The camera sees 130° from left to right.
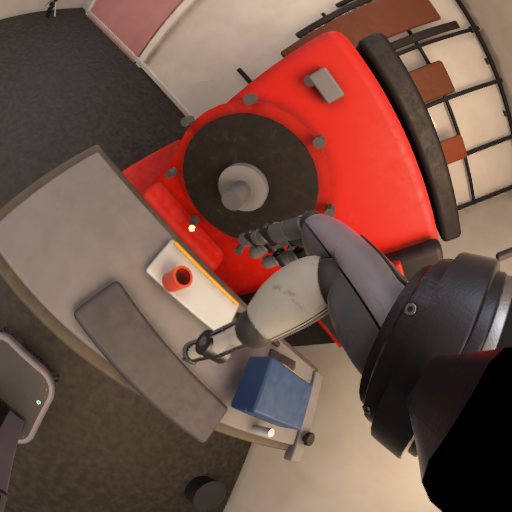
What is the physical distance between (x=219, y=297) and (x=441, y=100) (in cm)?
221.8

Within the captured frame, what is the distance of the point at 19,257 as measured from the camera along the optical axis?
27.1 cm

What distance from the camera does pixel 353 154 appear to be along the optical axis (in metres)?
0.624

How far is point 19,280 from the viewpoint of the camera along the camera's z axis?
27.2 cm

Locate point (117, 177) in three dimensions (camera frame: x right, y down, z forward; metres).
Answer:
(-0.363, -0.206, 0.492)

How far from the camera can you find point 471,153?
4.076ft

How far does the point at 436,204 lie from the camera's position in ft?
3.083

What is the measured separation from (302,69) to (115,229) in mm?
671

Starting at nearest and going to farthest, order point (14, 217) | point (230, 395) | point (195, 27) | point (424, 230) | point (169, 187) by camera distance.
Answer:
point (14, 217), point (230, 395), point (424, 230), point (169, 187), point (195, 27)

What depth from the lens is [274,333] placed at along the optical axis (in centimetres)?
8.6

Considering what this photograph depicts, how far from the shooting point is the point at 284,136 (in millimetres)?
610

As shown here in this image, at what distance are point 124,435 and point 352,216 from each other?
1.635m

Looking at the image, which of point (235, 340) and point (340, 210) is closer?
point (235, 340)

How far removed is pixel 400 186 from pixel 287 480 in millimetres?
1912

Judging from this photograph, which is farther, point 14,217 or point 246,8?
point 246,8

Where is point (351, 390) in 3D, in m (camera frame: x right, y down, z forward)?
(0.712, 1.003, 1.378)

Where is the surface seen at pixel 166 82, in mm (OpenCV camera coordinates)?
(-977, -1894, 1825)

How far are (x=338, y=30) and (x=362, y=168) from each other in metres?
1.402

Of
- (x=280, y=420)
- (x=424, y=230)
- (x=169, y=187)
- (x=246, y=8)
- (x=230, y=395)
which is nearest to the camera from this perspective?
(x=280, y=420)

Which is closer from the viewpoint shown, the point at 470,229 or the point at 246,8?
the point at 246,8

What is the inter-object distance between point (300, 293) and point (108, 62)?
284.6 cm

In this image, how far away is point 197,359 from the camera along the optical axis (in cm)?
11.1

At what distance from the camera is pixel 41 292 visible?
0.974 feet
